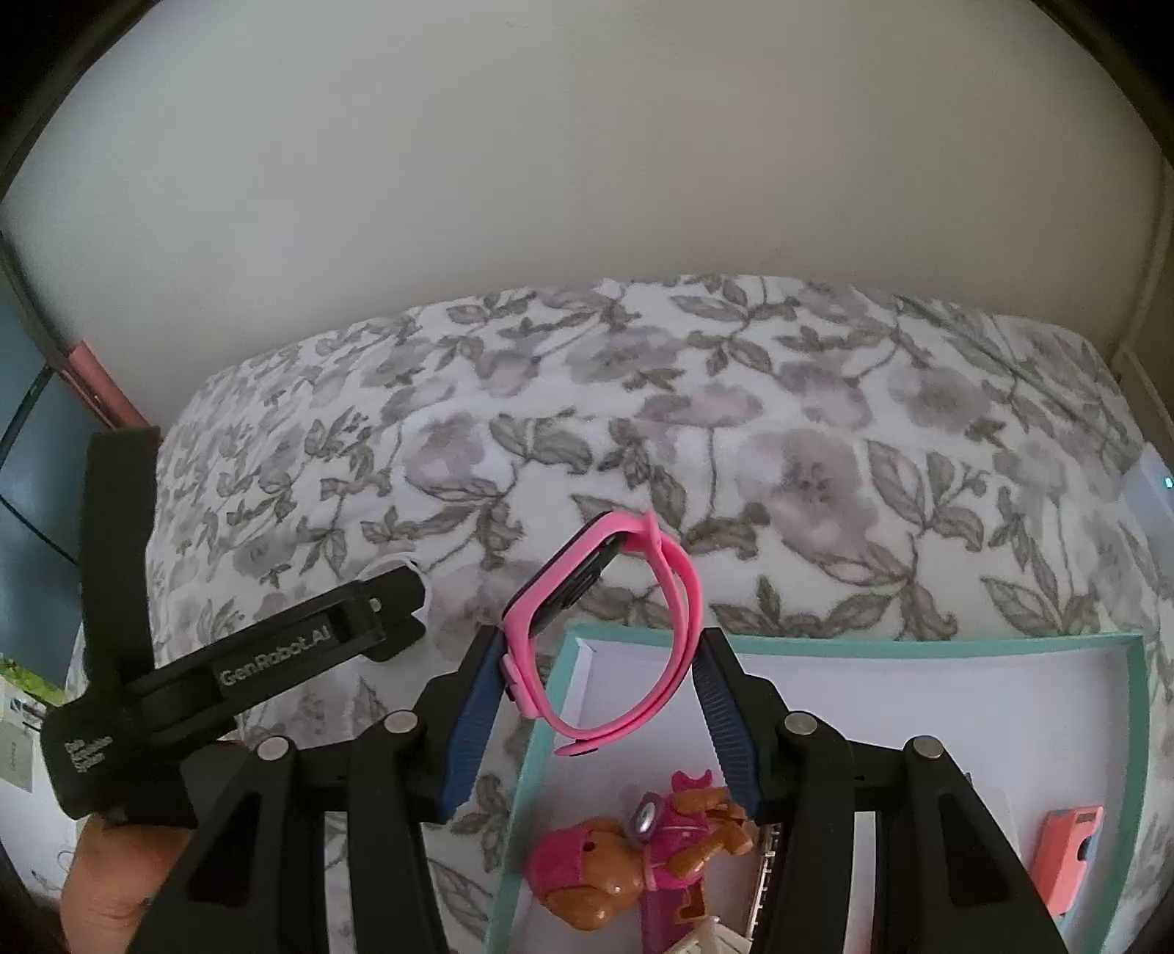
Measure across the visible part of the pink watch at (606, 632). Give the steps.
Physical size ≈ 6.0 cm
Opposite edges: (519, 710), (688, 559)
Size in the image = √((688 − 519)² + (710 − 559)²) = 227 px
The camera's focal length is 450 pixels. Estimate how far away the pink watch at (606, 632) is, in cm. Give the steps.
Distance from the camera = focal length × physical size ÷ size in the image = 450 × 6.0 ÷ 227 = 11.9 cm
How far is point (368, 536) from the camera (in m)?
0.252
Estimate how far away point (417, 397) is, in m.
0.314
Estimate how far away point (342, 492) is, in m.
0.261
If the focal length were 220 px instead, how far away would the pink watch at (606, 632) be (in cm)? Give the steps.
Distance from the camera = focal length × physical size ÷ size in the image = 220 × 6.0 ÷ 227 = 5.8 cm
